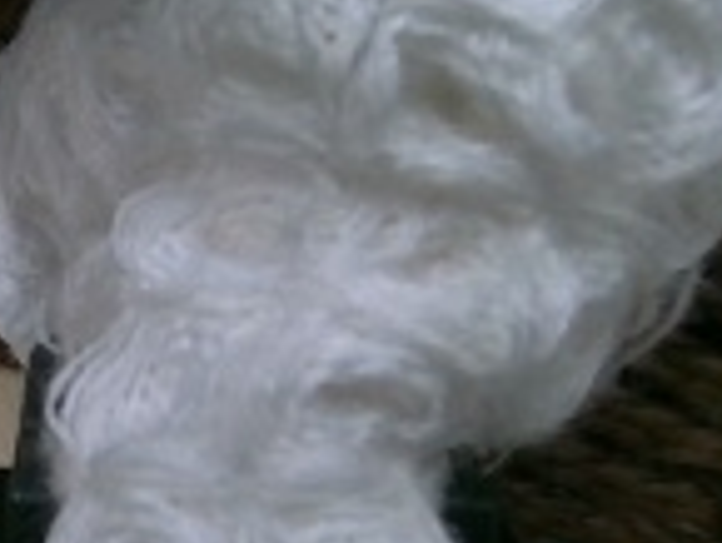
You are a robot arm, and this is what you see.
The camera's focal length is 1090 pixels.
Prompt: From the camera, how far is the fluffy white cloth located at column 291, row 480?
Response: ~2.6 in

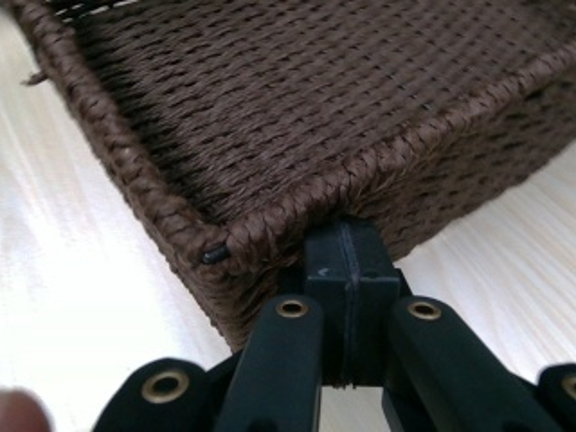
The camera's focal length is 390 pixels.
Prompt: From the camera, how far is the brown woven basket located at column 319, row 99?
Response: ~9.7 in

